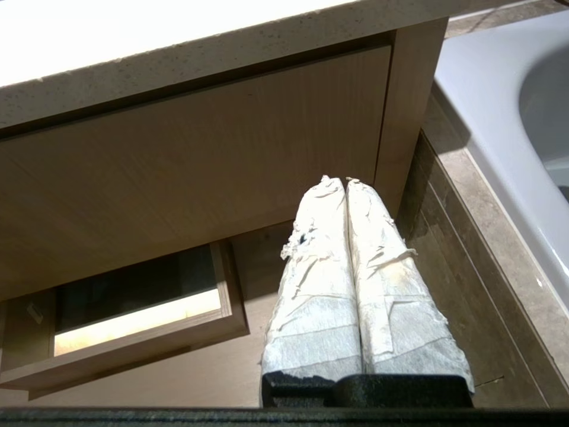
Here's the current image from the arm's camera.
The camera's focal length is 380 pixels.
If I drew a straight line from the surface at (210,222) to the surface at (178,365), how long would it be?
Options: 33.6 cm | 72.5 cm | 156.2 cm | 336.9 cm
33.6 cm
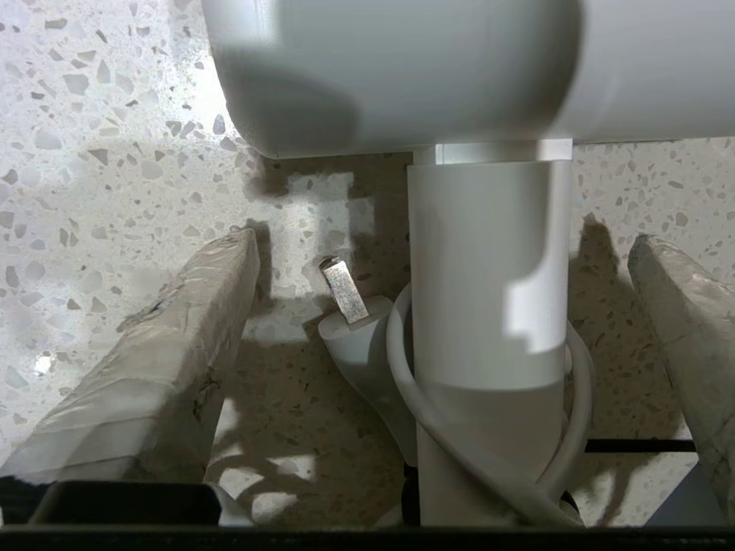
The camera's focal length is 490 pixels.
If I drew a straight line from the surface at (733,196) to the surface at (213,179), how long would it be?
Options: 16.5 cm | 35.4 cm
16.5 cm
